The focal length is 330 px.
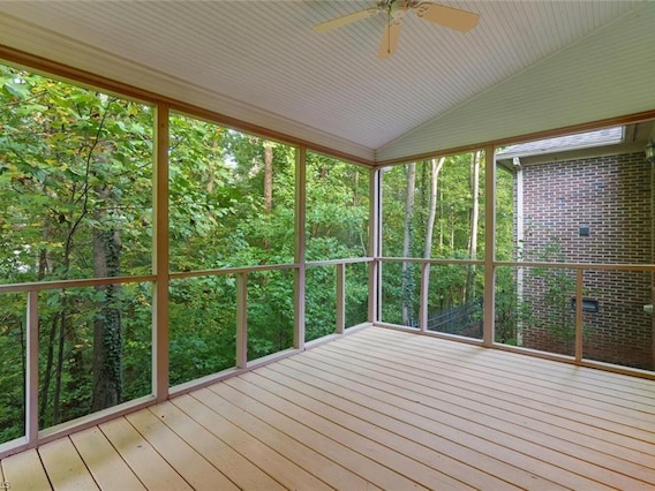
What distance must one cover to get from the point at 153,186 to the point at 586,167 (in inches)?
259

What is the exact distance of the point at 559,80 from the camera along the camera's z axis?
345 cm

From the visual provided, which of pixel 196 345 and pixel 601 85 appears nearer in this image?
pixel 601 85

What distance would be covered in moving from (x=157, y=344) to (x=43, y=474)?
981 mm

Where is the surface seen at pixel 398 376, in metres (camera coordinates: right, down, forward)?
(0.68, 1.25, 3.14)

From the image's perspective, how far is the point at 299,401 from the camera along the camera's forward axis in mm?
2644

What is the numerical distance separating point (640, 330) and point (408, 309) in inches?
150

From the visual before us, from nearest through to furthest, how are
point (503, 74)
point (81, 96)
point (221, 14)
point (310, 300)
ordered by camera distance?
1. point (221, 14)
2. point (81, 96)
3. point (503, 74)
4. point (310, 300)

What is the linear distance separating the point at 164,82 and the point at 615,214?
21.7 ft

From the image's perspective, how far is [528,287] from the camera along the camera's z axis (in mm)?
6092

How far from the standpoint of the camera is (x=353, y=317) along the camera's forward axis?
23.0 feet

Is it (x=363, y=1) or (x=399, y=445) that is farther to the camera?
(x=363, y=1)

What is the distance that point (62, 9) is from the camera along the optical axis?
6.48ft

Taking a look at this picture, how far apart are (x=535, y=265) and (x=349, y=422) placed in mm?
2774

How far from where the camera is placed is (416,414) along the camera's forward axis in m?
2.43

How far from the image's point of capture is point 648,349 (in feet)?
16.9

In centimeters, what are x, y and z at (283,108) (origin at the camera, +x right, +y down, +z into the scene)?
(-46, -142, 343)

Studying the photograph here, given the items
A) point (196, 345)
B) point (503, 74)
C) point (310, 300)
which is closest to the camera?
point (503, 74)

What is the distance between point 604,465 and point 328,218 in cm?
521

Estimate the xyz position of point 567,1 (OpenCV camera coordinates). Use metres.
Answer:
(2.08, -2.11, 2.82)

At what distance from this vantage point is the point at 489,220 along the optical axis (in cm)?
396

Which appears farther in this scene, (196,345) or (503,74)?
(196,345)

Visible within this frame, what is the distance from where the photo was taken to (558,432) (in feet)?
7.11
